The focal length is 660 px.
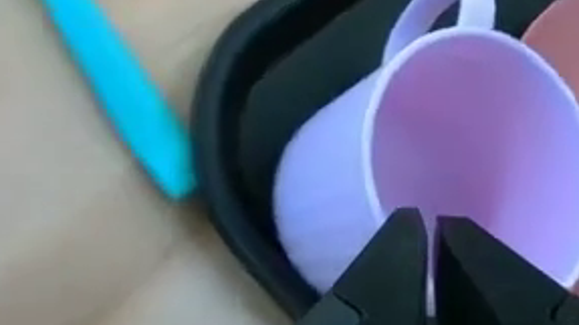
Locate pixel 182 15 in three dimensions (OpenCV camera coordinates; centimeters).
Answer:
(-4.2, -5.9, 26.6)

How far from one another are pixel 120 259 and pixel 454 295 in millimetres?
175

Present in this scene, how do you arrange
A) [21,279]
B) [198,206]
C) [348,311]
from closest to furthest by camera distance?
[348,311], [21,279], [198,206]

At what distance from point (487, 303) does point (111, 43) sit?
0.666ft

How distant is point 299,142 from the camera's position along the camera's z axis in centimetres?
23.7

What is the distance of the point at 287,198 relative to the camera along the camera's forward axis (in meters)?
0.24

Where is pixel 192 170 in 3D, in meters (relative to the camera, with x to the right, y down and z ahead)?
(-0.035, 0.003, 0.247)

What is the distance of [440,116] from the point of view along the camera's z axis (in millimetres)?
228

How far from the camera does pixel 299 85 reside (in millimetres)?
275

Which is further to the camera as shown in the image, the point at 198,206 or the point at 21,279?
the point at 198,206

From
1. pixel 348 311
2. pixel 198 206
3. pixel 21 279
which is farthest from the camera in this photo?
pixel 198 206

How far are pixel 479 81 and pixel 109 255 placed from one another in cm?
14.1

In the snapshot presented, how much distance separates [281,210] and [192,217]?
0.04 m

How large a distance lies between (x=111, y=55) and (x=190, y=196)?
2.33 inches

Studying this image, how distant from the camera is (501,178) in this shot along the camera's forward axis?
0.23 m

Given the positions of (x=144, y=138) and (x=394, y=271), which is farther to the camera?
(x=144, y=138)

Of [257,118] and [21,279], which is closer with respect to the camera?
[21,279]

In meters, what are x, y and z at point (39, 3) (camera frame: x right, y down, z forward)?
(-0.090, -0.059, 0.247)

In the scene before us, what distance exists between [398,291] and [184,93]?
197mm

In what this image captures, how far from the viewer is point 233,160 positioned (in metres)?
0.25

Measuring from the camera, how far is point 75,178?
0.788 ft

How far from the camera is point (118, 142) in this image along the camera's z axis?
0.813 feet

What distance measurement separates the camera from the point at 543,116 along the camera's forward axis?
208 millimetres
